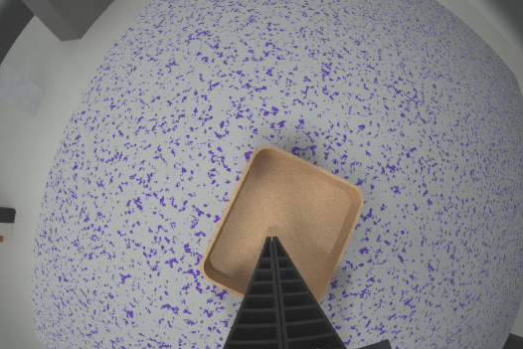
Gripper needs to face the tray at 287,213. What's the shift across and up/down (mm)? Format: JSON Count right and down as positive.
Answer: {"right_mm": 14, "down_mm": -3}
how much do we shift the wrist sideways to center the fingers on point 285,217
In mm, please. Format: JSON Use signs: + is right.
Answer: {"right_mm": 13}
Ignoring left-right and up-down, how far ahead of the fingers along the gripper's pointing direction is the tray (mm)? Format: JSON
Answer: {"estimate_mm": 29}
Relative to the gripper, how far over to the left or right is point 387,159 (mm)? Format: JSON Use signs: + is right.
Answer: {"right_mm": 107}
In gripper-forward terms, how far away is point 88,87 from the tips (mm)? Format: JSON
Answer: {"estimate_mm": 121}
